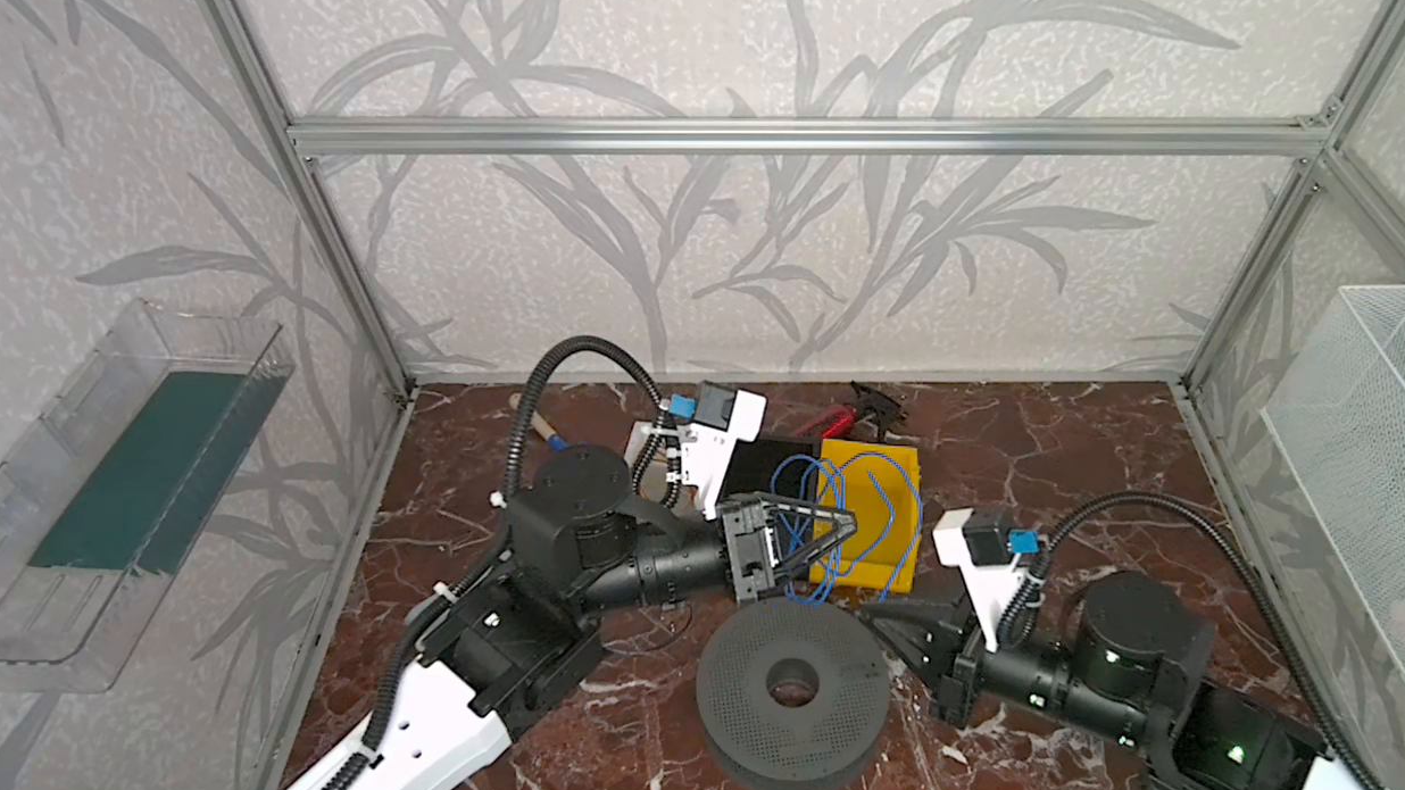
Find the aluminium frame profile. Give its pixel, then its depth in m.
(310, 139), 0.957 m
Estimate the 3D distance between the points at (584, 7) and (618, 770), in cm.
80.1
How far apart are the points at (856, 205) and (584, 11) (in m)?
0.39
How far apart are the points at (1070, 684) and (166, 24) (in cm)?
98.6
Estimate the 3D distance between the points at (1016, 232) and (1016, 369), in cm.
25.1
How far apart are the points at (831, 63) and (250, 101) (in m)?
0.63
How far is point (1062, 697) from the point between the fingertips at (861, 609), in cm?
15.5
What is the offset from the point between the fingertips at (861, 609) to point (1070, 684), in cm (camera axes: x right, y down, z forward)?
12.6, 3.2, -9.2
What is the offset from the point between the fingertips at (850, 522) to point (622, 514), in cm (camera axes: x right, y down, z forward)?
-14.6, -1.3, -10.0
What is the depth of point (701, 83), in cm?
94.2
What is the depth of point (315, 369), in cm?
107.0
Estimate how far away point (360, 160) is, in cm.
100.9
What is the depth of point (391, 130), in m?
0.96
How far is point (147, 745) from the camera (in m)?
0.78
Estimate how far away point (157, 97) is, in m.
0.79
